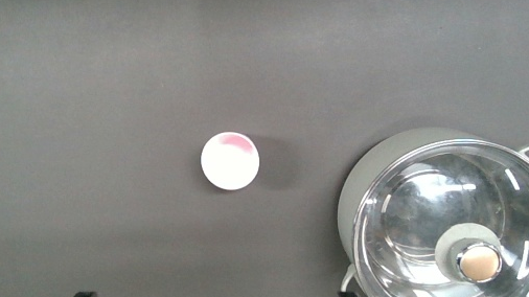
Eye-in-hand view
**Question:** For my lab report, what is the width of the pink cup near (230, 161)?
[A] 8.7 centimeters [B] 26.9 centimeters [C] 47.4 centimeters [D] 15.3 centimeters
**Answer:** [A] 8.7 centimeters

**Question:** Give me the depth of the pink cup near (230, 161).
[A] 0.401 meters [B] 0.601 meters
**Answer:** [B] 0.601 meters

